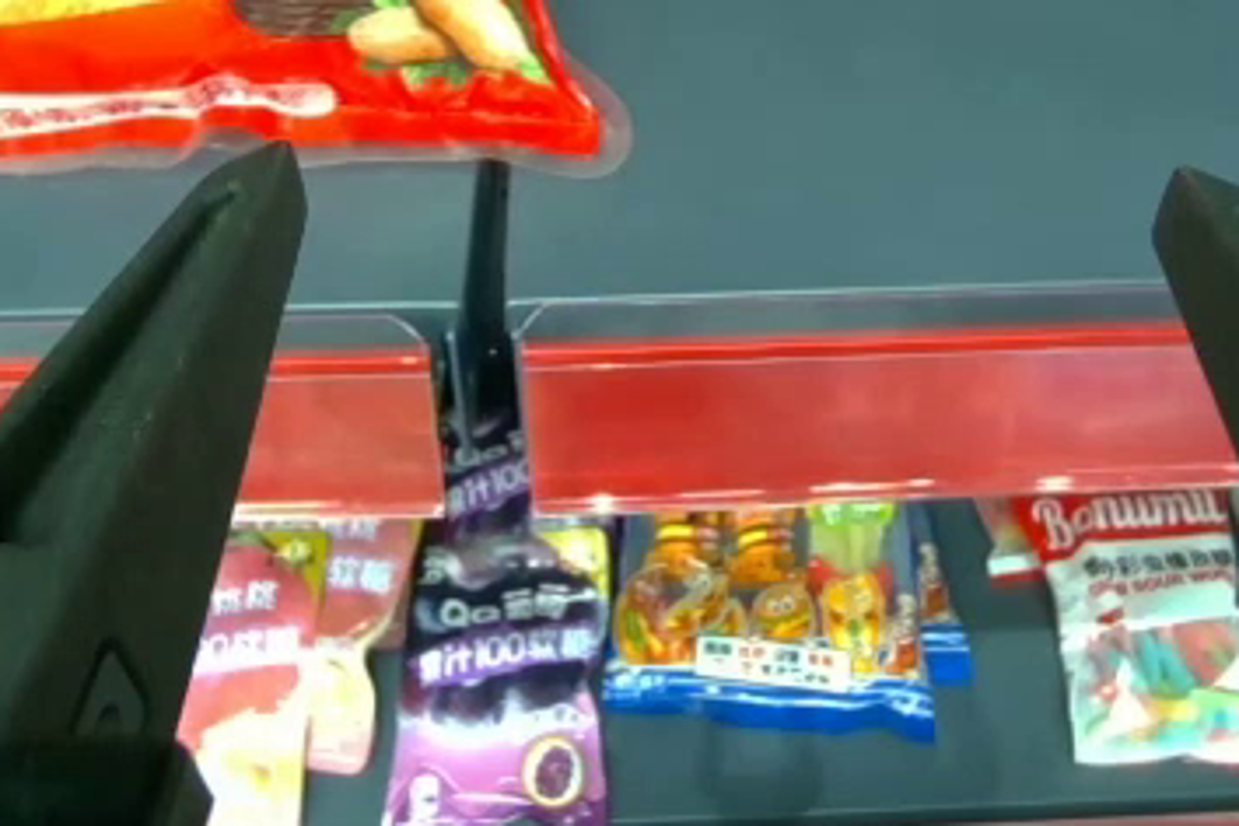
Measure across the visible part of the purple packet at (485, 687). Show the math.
Physical size ≈ 10.0 cm
Opposite edges: (404, 687), (589, 687)
Size in pixels = 589 - 404 = 185 px
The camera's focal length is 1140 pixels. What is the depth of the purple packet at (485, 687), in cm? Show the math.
Distance = focal length · physical size / size in pixels = 1140 · 10.0 / 185 = 61.6 cm
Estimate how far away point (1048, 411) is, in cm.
24.3
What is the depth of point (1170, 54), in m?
0.30
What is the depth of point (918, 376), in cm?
23.9
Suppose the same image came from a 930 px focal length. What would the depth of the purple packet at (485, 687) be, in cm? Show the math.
Distance = focal length · physical size / size in pixels = 930 · 10.0 / 185 = 50.3 cm
